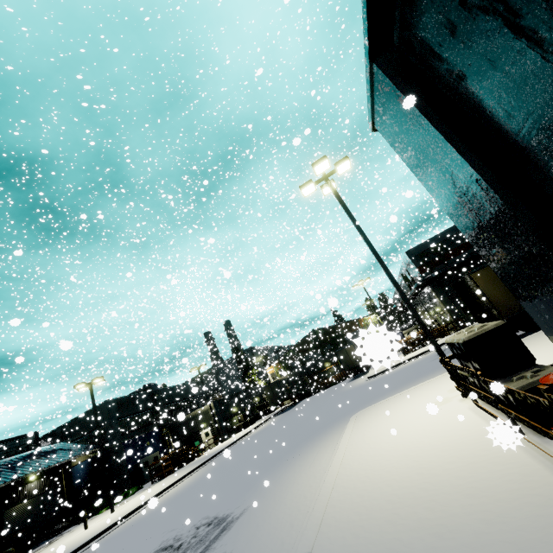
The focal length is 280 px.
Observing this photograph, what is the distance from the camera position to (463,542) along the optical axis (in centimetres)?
340

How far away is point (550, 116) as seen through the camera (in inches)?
64.4

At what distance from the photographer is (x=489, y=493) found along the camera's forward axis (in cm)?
401

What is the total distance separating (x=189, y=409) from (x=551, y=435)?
47889mm

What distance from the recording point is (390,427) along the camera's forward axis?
918 cm

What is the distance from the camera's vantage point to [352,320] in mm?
52625

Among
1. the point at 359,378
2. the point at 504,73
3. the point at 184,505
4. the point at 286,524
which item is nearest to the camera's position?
the point at 504,73

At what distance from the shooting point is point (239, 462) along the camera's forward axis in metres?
17.5

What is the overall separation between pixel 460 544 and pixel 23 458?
40930 millimetres

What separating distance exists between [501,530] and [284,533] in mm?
4809

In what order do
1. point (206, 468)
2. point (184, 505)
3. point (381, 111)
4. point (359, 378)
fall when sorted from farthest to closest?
point (359, 378) > point (206, 468) > point (184, 505) > point (381, 111)

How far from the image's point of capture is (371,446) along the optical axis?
27.0ft

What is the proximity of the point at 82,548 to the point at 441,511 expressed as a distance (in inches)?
763

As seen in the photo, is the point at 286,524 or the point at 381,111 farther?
the point at 286,524

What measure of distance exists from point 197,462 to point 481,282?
91.0 feet

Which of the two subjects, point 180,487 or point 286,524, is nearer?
point 286,524

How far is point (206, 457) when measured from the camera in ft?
87.6

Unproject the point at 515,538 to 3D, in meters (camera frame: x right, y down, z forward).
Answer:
(2.70, 2.96, 3.12)

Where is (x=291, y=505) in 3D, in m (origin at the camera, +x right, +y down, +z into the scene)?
(0.42, 6.30, 7.62)

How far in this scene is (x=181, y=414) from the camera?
6406 millimetres

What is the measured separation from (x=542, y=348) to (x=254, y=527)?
11.0 m

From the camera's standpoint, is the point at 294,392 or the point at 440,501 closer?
the point at 440,501

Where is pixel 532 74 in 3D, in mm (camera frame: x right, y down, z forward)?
(1484, -1169, 1602)
